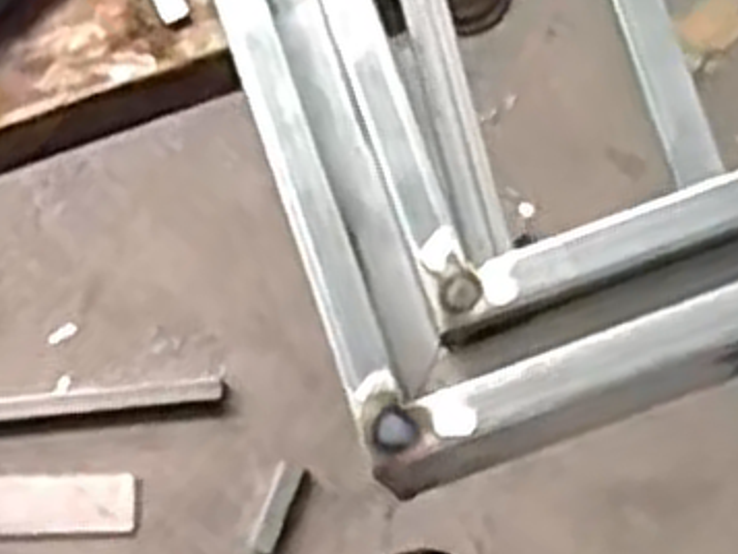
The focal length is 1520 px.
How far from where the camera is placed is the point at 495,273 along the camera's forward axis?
55.6 cm

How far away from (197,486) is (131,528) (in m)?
0.064

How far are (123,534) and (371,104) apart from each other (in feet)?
2.632

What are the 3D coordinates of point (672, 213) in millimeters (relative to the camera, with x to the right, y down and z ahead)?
(111, -23, 550)

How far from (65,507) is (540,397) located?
32.88 inches

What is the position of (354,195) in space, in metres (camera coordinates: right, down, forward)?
(-0.005, -0.031, 0.580)

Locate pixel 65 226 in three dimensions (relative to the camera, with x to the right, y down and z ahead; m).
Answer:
(-0.270, -0.045, 1.376)

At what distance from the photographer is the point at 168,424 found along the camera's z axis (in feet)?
4.334

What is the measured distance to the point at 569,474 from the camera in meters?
1.301

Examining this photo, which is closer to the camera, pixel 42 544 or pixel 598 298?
pixel 598 298

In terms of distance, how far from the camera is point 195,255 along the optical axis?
1.354 metres

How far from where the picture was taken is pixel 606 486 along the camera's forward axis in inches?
50.92

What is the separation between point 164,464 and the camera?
4.297ft

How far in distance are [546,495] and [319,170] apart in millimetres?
769

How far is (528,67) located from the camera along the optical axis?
1.341m

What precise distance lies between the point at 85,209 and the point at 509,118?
0.386 meters

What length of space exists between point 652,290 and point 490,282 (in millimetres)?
63

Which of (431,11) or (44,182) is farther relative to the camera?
(44,182)

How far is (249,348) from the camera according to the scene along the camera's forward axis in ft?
4.351

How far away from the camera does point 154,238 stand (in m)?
1.365

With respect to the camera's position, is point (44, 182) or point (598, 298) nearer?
point (598, 298)
